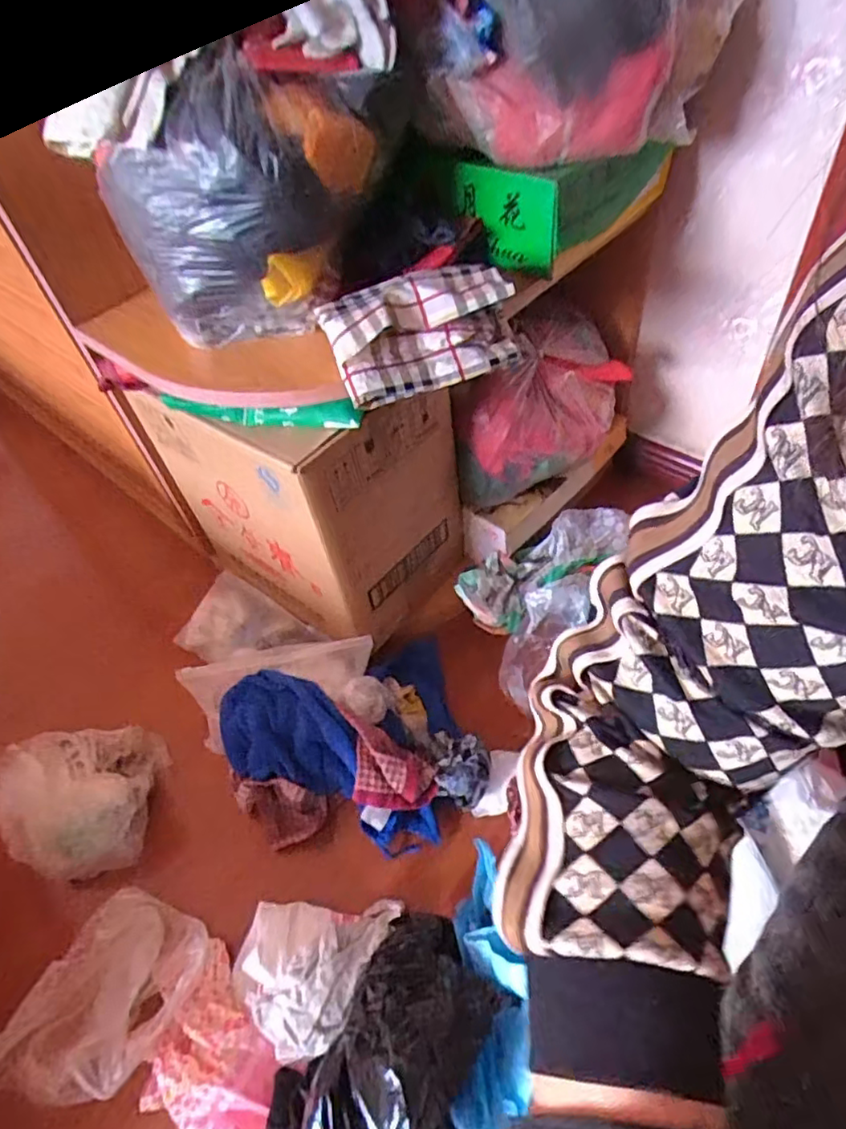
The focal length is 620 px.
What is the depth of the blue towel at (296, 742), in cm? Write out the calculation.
Opposite edges: (220, 734), (357, 734)
Physical size ≈ 16.5 cm
Size in pixels = 357 − 220 = 137 px
Depth = focal length × physical size ÷ size in pixels = 620 × 16.5 ÷ 137 = 74.7 cm
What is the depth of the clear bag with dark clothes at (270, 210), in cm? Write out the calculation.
Opposite edges: (98, 160), (391, 160)
Physical size ≈ 27.0 cm
Size in pixels = 391 − 98 = 293 px
Depth = focal length × physical size ÷ size in pixels = 620 × 27.0 ÷ 293 = 57.1 cm
